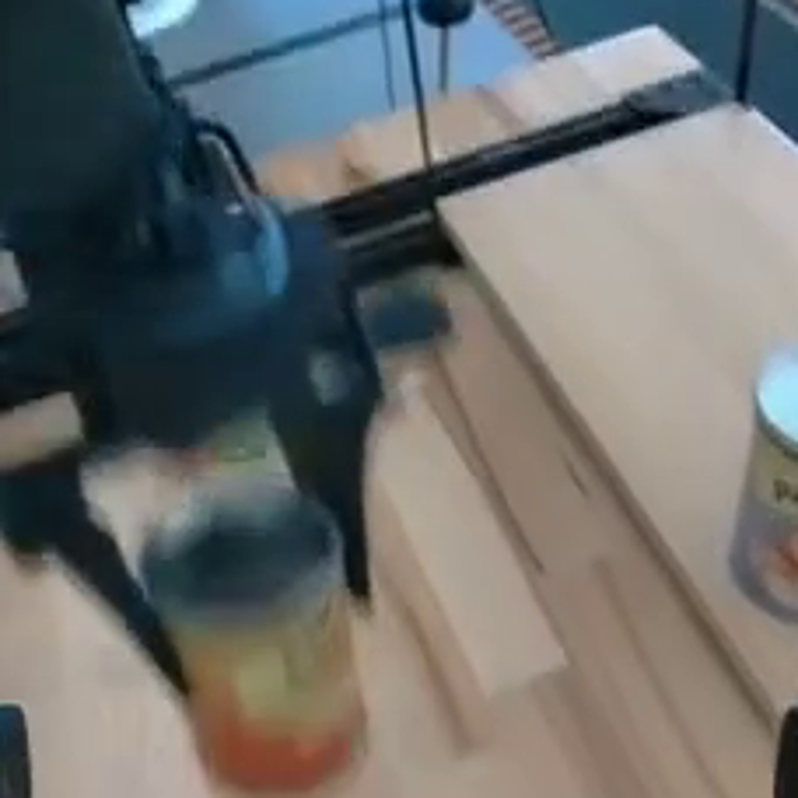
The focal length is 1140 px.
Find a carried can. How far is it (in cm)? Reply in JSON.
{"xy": [246, 558], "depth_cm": 36.5}
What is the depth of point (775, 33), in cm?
232.3
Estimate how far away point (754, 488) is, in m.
0.429
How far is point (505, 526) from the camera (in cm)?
57.2
